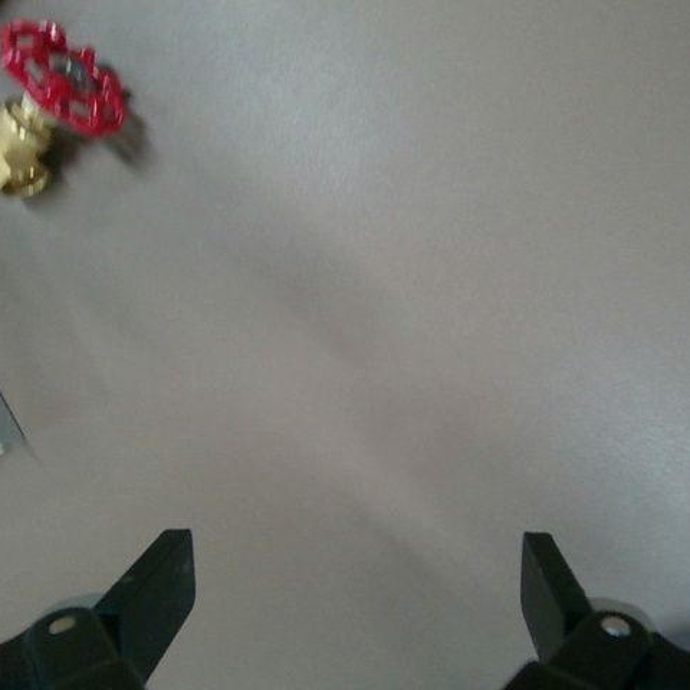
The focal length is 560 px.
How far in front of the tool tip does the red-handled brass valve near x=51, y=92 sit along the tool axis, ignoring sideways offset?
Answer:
Around 2.9 inches
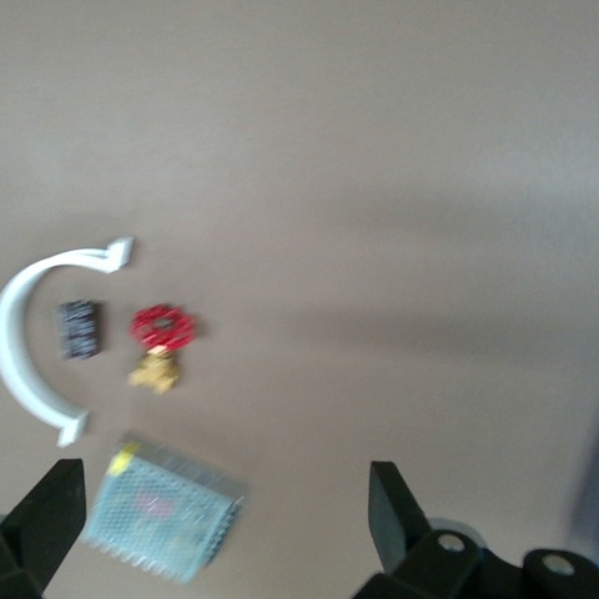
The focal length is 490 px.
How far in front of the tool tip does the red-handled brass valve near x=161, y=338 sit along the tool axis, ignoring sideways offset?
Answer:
Around 9.0 inches
